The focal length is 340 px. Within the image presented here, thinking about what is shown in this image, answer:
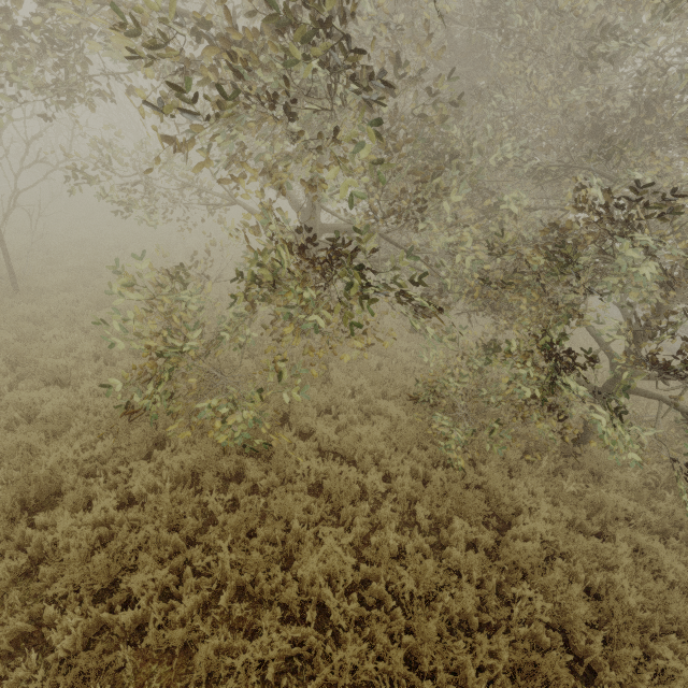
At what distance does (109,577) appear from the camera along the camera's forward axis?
4570mm

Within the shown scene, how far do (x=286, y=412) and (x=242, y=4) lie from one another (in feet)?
24.3

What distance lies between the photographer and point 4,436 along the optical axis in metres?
5.97

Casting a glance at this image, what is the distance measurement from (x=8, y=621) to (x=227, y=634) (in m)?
2.63

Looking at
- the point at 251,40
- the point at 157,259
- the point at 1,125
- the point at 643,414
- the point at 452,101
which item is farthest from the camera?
the point at 157,259

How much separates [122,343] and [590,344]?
13770 millimetres

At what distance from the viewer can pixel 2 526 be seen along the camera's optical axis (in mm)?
4645

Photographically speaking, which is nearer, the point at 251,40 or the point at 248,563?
the point at 251,40

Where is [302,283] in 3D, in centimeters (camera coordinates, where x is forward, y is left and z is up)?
(366, 44, 65)

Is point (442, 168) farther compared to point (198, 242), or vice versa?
point (198, 242)

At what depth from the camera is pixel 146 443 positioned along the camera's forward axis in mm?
6328

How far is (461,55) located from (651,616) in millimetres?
10818

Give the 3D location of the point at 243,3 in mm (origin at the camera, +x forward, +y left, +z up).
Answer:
(6258, 1828, 6189)

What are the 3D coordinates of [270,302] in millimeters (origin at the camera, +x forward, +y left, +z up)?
(5031, 1077, 605)

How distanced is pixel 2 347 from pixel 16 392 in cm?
251

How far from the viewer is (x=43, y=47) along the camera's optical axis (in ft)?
18.3

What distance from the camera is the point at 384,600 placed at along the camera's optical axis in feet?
15.9

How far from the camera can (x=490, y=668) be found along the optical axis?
4.27m

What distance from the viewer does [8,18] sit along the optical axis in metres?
5.19

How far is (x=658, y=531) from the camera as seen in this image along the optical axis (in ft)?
20.9

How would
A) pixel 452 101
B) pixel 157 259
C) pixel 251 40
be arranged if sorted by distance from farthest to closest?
1. pixel 157 259
2. pixel 452 101
3. pixel 251 40

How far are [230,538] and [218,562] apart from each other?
316 millimetres

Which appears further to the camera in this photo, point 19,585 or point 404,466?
point 404,466
